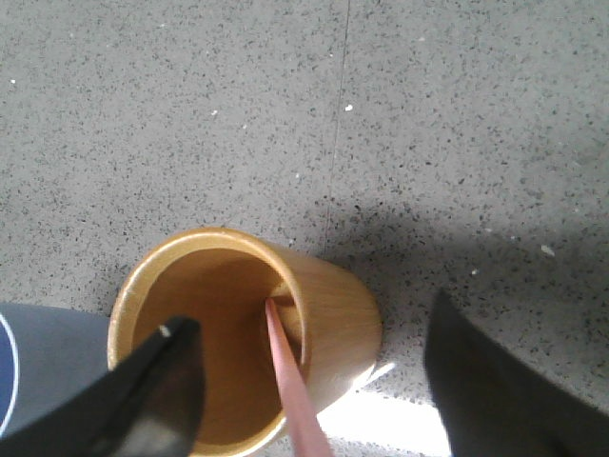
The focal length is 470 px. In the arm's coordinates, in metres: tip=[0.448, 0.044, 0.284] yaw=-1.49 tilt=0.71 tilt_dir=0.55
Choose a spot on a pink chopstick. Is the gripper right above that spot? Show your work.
Pink chopstick: pixel (287, 376)
Where the gripper would land: (417, 342)
Offset right in the image ≈ -0.017 m
Offset up in the image ≈ -0.009 m
Image right, in the arm's axes = (cos(yaw), sin(yaw)) = (cos(-1.49), sin(-1.49)) = (0.081, -0.997)
Image up, in the arm's axes = (-sin(yaw), cos(yaw)) = (0.997, 0.081)
Move = offset right × image right + offset up × image up = -0.017 × (0.081, -0.997) + (-0.009) × (0.997, 0.081) = (-0.010, 0.016) m
Target = tip + move = (0.448, 0.044) + (-0.010, 0.016) = (0.438, 0.060) m
Length of the move = √((-0.010)² + 0.016²) = 0.019 m
Lined up (within 0.02 m)? 0.019 < 0.02, so yes
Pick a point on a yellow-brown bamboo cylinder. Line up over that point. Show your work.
Yellow-brown bamboo cylinder: pixel (328, 313)
Where the gripper would land: (417, 342)
Offset right in the image ≈ -0.014 m
Offset up in the image ≈ 0.011 m
Image right, in the arm's axes = (cos(yaw), sin(yaw)) = (cos(-1.49), sin(-1.49)) = (0.081, -0.997)
Image up, in the arm's axes = (-sin(yaw), cos(yaw)) = (0.997, 0.081)
Move = offset right × image right + offset up × image up = -0.014 × (0.081, -0.997) + 0.011 × (0.997, 0.081) = (0.010, 0.015) m
Target = tip + move = (0.448, 0.044) + (0.010, 0.015) = (0.458, 0.059) m
Length of the move = √(0.010² + 0.015²) = 0.018 m
Lined up before moving (within 0.02 m)? 0.018 < 0.02, so yes
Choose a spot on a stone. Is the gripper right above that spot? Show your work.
Stone: pixel (339, 143)
Where the gripper would land: (417, 342)
Offset right in the image ≈ -0.039 m
Offset up in the image ≈ 0.126 m
Image right, in the arm's axes = (cos(yaw), sin(yaw)) = (cos(-1.49), sin(-1.49)) = (0.081, -0.997)
Image up, in the arm's axes = (-sin(yaw), cos(yaw)) = (0.997, 0.081)
Move = offset right × image right + offset up × image up = -0.039 × (0.081, -0.997) + 0.126 × (0.997, 0.081) = (0.122, 0.049) m
Target = tip + move = (0.448, 0.044) + (0.122, 0.049) = (0.570, 0.093) m
Length of the move = √(0.122² + 0.049²) = 0.131 m
Lined up (within 0.02 m)? 0.131 ≥ 0.02, so no
